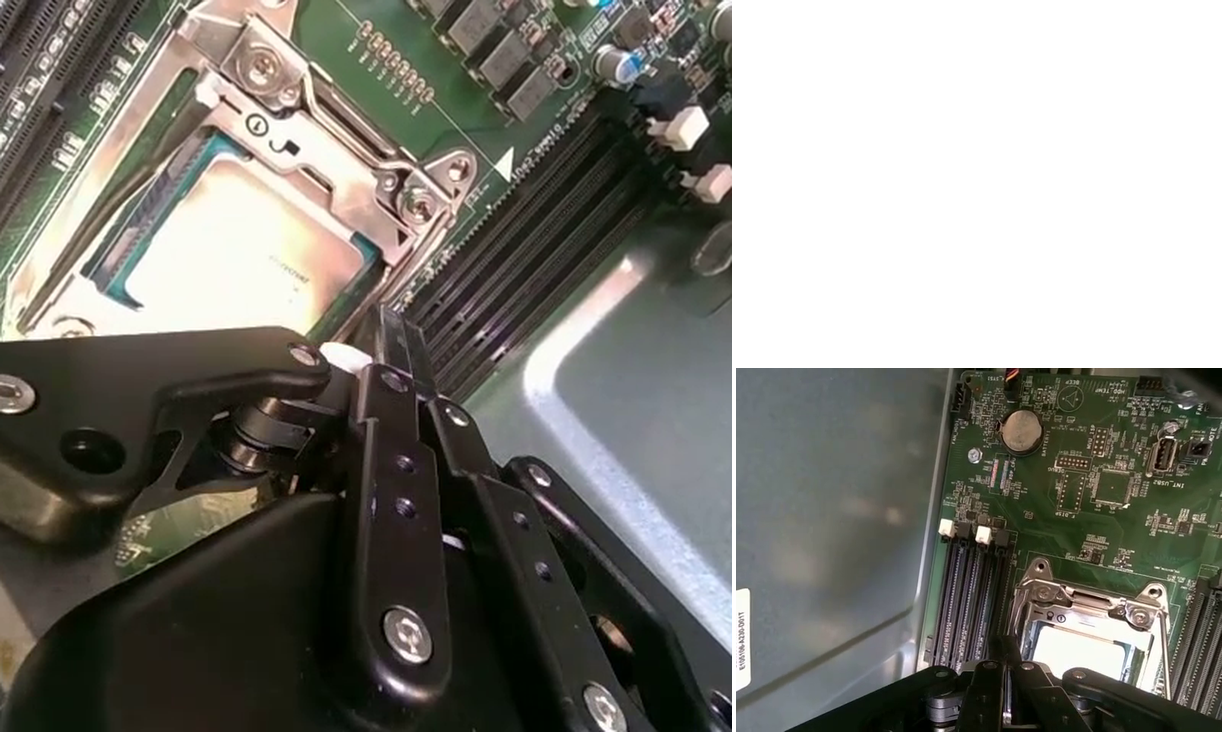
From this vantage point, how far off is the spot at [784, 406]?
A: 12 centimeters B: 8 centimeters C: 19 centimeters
B
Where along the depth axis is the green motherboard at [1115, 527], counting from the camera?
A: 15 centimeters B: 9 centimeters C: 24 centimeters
A
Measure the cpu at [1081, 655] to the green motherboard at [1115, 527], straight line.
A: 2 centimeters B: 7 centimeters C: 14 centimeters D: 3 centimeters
B
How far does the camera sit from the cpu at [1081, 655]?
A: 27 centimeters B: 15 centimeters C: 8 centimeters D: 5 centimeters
B
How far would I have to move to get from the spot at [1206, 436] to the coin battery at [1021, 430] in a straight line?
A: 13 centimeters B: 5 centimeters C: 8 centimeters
C
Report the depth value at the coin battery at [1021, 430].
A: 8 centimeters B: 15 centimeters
B
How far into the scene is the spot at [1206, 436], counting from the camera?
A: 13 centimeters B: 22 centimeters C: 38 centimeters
A
